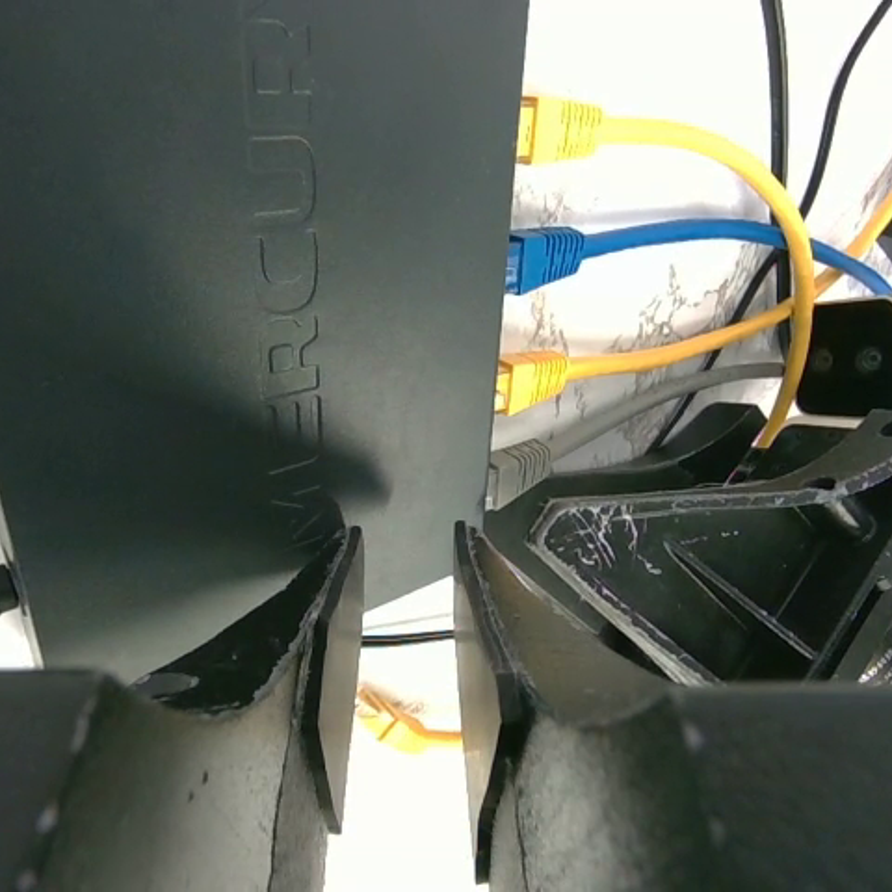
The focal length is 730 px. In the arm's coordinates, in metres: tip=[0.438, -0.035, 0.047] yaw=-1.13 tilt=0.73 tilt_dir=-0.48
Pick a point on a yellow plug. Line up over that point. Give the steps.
Yellow plug: at (556, 129)
Where the gripper would land: (386, 526)
Offset right in the image ≈ 0.051 m
Offset up in the image ≈ 0.075 m
Image right, in the arm's axes = (cos(yaw), sin(yaw)) = (cos(-1.13), sin(-1.13)) = (0.427, -0.904)
Image up, in the arm's axes = (-sin(yaw), cos(yaw)) = (0.904, 0.427)
Move = offset right × image right + offset up × image up = 0.051 × (0.427, -0.904) + 0.075 × (0.904, 0.427) = (0.090, -0.014) m
New position = tip + move = (0.438, -0.035) + (0.090, -0.014) = (0.528, -0.049) m
Distance to move = √(0.090² + (-0.014)²) = 0.091 m
Lined up to begin with (within 0.02 m)? 0.091 ≥ 0.02, so no
